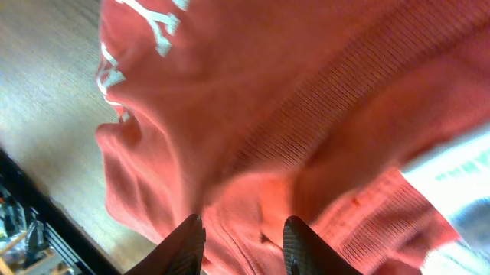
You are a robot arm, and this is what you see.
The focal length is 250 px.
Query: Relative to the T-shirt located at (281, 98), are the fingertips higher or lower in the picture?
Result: lower
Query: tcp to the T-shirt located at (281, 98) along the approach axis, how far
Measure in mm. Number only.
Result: 29
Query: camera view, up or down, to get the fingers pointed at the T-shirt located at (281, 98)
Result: up
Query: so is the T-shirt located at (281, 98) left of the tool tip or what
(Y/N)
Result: N
